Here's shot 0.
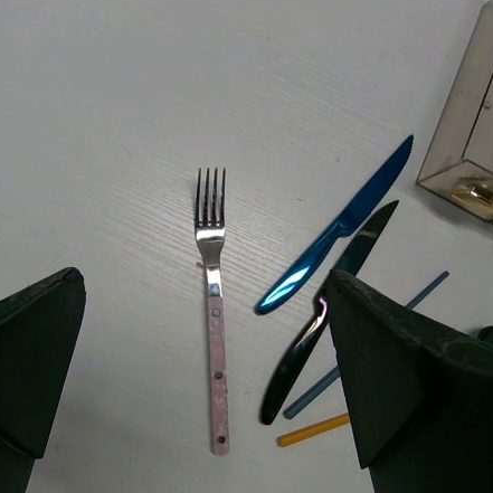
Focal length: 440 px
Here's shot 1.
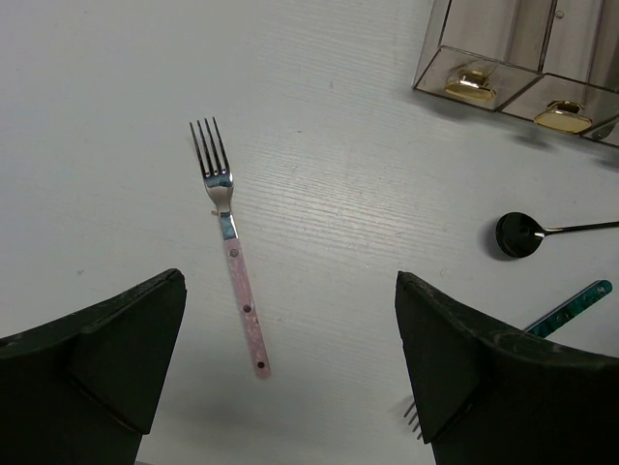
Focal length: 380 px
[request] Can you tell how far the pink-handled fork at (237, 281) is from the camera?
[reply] The depth is 308 mm.
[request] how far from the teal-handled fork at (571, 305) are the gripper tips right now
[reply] approx 289 mm
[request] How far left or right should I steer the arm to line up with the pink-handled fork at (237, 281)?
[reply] I'd say 48 mm left.
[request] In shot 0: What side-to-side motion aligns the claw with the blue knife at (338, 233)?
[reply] About 104 mm right, I think.
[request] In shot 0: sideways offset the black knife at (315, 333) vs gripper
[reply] Approximately 82 mm right.
